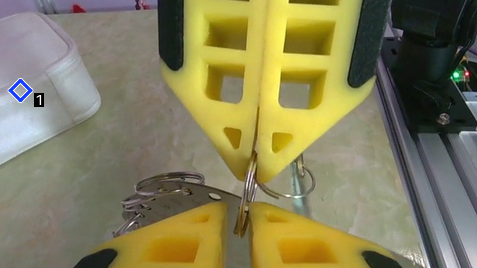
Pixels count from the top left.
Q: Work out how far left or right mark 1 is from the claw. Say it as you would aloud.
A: twenty-five centimetres to the left
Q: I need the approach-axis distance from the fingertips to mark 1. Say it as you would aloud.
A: twenty-five centimetres
